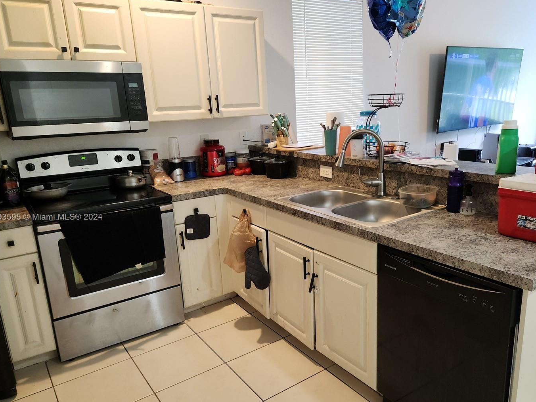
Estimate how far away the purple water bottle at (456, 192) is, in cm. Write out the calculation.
Opposite edges: (456, 167), (453, 213)
Actual size ≈ 22.0 cm
Size in the image = √((456 - 453)² + (213 - 167)²) = 46 px
Focal length ≈ 410 px
Distance = focal length × actual size / size in the image = 410 × 22.0 / 46 = 196.1 cm
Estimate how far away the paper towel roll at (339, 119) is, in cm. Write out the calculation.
Opposite edges: (325, 118), (351, 118)
Actual size ≈ 17.0 cm
Size in the image = 351 - 325 = 26 px
Distance = focal length × actual size / size in the image = 410 × 17.0 / 26 = 268.1 cm
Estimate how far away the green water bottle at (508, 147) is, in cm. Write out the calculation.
Opposite edges: (510, 119), (505, 174)
Actual size ≈ 24.7 cm
Size in the image = √((510 - 505)² + (174 - 119)²) = 55 px
Distance = focal length × actual size / size in the image = 410 × 24.7 / 55 = 184.1 cm
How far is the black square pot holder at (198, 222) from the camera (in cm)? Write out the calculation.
Opposite edges: (197, 207), (197, 239)
Actual size ≈ 21.3 cm
Size in the image = 239 - 207 = 32 px
Distance = focal length × actual size / size in the image = 410 × 21.3 / 32 = 272.9 cm
